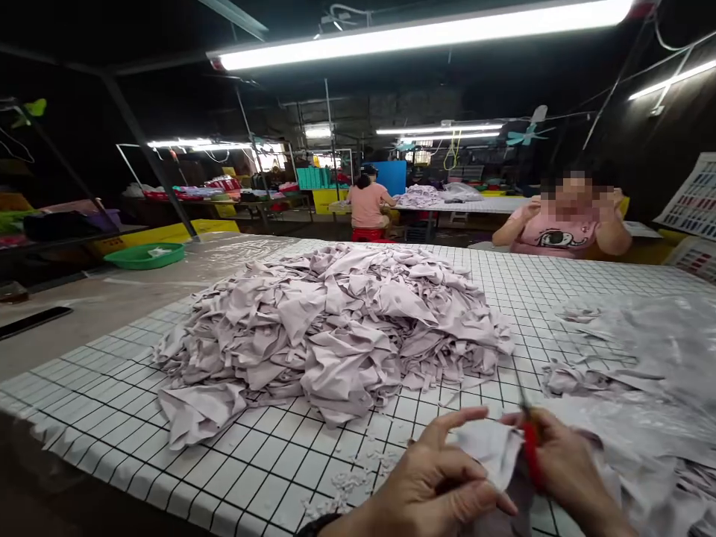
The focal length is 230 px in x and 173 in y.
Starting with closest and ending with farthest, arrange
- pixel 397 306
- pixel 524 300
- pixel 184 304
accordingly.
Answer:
pixel 397 306, pixel 524 300, pixel 184 304

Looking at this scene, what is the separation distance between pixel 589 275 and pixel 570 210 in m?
0.39

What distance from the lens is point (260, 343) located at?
0.50m

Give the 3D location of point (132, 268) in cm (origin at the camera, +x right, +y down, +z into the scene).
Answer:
(-102.7, -0.2, 114.5)

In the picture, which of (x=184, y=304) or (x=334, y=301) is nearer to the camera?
(x=334, y=301)

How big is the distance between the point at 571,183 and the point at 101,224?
120.30 inches

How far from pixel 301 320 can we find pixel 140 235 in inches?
87.28

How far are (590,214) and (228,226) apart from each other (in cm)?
245.6

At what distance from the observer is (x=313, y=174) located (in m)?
5.11

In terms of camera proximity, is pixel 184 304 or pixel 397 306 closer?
pixel 397 306

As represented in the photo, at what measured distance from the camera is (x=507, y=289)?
0.84 metres

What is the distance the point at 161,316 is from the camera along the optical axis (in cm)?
80.1

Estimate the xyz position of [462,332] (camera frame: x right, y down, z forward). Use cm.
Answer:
(23.7, 19.0, 51.1)

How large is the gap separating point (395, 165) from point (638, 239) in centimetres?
246.2

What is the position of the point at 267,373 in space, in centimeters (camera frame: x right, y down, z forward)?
(-18.0, 27.9, 48.1)

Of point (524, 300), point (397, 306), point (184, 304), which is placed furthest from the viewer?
point (184, 304)

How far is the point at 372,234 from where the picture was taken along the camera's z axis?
2.41 m

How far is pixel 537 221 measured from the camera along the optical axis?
1.11 m

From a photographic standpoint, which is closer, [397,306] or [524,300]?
[397,306]

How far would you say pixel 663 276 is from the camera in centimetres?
86.6

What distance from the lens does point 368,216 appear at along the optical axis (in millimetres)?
2284

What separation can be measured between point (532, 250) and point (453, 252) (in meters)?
0.41

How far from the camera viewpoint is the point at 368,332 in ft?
1.58
